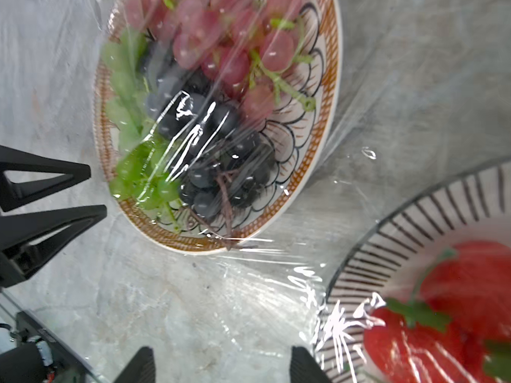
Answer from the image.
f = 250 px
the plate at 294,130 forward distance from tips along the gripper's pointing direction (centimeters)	10.5
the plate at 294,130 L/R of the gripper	right
